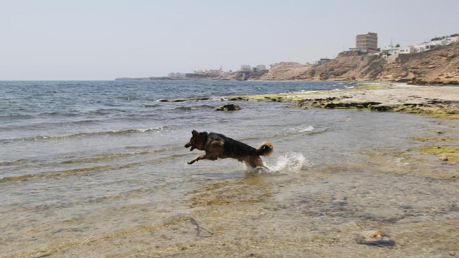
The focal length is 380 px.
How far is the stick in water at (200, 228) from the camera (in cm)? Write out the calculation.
Edge pixels: (189, 218), (212, 235)
Physical size ~ 42.0 cm
Size in the image = sqrt((212 - 189)**2 + (235 - 218)**2) = 29 px
Depth = focal length * physical size / size in the image = 380 * 42.0 / 29 = 550.3 cm
